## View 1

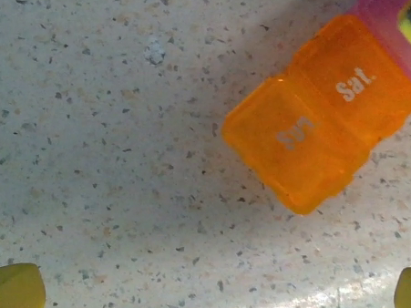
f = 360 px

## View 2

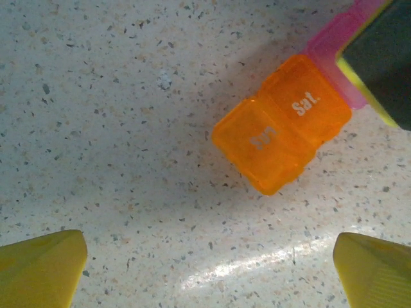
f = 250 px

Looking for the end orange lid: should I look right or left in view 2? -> Right
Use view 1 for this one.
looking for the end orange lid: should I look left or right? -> Right
